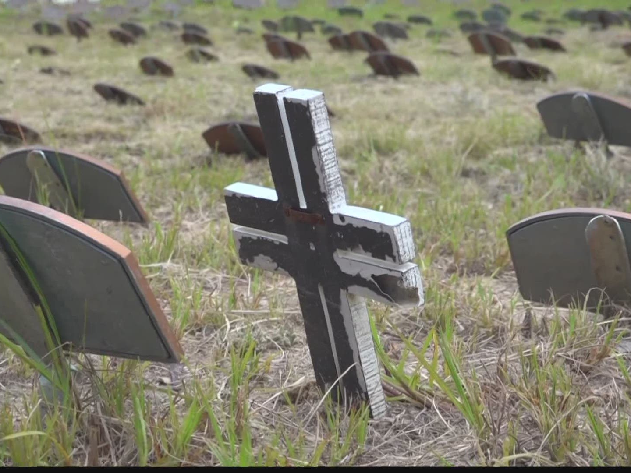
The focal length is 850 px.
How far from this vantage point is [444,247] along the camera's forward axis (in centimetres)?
343

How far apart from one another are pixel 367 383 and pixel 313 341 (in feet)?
0.53

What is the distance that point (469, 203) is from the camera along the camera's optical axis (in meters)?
3.89

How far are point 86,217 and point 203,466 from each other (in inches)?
61.5

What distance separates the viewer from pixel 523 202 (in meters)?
3.86

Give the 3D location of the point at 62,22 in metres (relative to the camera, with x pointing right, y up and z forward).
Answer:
(-4.19, 3.55, 13.83)

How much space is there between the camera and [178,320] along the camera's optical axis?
251cm

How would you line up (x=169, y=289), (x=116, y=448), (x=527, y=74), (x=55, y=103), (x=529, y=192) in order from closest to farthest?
1. (x=116, y=448)
2. (x=169, y=289)
3. (x=529, y=192)
4. (x=55, y=103)
5. (x=527, y=74)

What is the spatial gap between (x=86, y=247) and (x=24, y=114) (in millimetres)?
4931

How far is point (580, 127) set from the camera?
4.54 meters

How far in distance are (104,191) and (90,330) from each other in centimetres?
124

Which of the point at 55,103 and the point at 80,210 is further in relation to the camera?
the point at 55,103

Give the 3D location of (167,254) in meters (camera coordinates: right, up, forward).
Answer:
(-0.55, -0.07, 3.12)

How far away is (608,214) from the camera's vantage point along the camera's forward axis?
2313 mm

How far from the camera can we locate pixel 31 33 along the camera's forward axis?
475 inches

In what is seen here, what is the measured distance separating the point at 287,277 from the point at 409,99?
4192mm

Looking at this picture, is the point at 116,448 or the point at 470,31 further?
the point at 470,31

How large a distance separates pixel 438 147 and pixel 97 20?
10546 millimetres

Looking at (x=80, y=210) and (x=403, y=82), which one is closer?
(x=80, y=210)

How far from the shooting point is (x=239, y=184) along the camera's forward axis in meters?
2.06

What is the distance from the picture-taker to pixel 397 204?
384cm

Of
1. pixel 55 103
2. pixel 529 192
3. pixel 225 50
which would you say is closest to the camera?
pixel 529 192

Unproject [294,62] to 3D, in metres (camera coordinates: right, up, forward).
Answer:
(-0.23, 1.95, 9.51)
